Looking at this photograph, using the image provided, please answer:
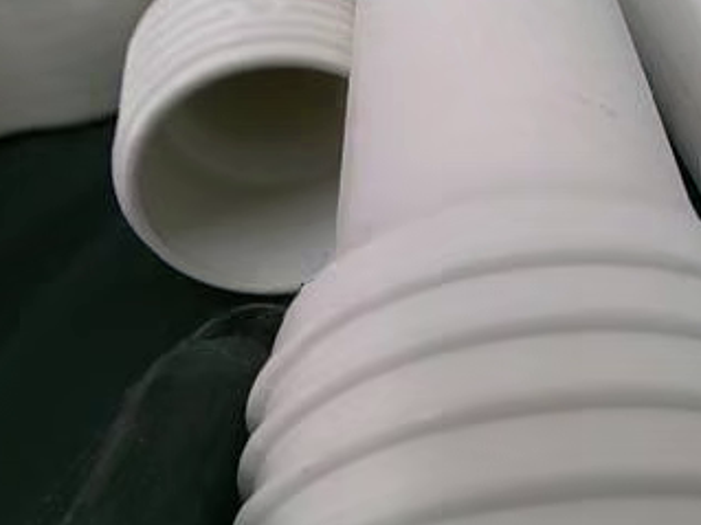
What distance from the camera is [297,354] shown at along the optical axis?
66mm

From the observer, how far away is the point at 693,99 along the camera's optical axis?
0.439 feet

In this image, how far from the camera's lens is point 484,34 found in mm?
89

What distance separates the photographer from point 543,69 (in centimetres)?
8.5

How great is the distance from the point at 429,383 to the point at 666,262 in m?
0.019

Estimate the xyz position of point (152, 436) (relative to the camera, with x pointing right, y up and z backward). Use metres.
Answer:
(-0.014, -0.012, -0.063)

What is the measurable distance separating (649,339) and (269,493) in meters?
0.027

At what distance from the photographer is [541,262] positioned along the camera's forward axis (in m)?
0.061

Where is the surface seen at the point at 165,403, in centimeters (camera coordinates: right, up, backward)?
(-1.3, -1.0, -6.6)

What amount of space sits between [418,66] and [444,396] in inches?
1.75

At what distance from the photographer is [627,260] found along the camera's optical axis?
0.061m

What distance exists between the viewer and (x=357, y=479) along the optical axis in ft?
0.184

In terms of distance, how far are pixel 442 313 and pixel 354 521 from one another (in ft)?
0.048

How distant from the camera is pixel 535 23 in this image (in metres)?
0.091

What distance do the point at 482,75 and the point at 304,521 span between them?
0.153 feet

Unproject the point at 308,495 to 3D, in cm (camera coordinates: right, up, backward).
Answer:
(-0.3, -1.5, -5.8)

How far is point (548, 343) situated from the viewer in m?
0.057
